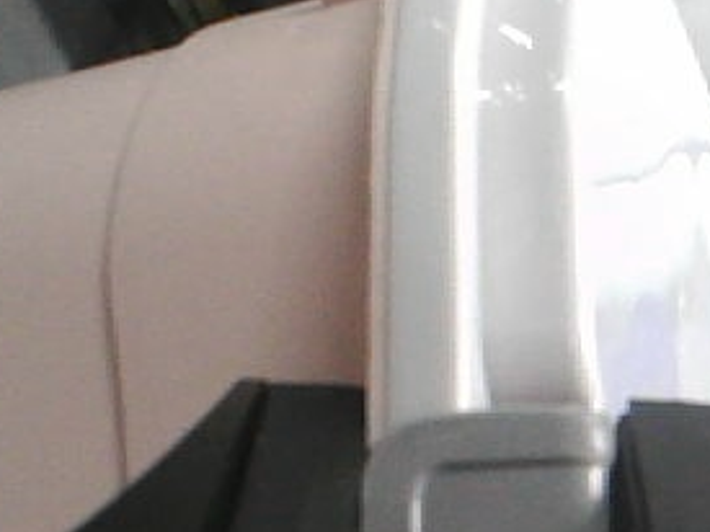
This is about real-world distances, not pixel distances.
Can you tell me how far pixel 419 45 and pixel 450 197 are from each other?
22 mm

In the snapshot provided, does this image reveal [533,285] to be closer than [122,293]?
Yes

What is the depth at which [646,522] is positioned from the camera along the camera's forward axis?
0.294ft

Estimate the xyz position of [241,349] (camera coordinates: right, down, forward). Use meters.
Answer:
(-0.013, 0.010, 0.147)

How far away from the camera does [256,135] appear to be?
15.3cm

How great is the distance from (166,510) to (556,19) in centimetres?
6.9

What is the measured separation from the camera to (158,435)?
0.508 ft

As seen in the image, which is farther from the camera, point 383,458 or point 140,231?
point 140,231

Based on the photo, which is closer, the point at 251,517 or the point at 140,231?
the point at 251,517

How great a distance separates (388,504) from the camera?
0.319 feet

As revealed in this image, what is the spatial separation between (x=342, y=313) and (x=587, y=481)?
0.150 feet

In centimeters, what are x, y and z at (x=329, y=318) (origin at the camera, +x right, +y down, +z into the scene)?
(-0.3, 0.6, 14.0)

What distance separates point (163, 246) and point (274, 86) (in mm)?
24

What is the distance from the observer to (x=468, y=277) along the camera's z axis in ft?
0.362

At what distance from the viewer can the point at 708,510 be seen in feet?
0.300

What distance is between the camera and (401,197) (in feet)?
0.390

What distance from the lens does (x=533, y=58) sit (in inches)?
5.08

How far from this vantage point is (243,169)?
0.496ft

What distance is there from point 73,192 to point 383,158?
57 millimetres

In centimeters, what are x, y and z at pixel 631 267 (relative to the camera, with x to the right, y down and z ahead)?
(2.9, 0.0, 13.2)

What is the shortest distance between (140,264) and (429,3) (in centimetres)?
4.8
